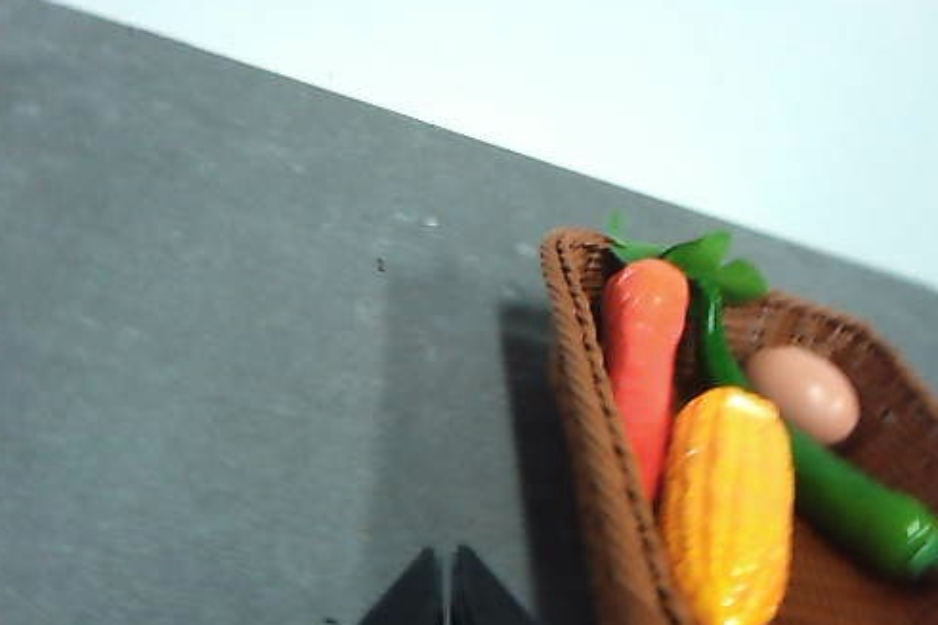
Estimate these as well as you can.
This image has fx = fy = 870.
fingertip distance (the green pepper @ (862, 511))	29.6 cm
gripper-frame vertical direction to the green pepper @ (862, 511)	down
